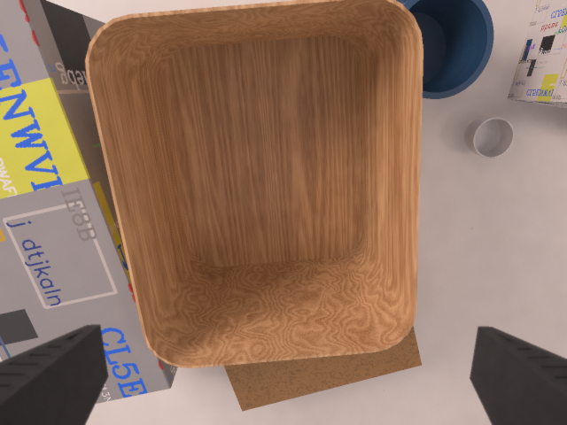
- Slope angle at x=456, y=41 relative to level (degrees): 87
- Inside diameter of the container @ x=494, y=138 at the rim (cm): 3
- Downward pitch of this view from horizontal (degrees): 72
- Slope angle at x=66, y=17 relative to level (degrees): 90
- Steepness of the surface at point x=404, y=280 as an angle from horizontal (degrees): 90
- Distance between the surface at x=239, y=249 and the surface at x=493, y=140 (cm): 24
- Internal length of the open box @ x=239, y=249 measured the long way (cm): 19
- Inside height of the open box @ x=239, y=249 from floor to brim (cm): 14
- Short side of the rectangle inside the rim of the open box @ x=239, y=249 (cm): 16
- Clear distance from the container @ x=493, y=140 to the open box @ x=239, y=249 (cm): 9
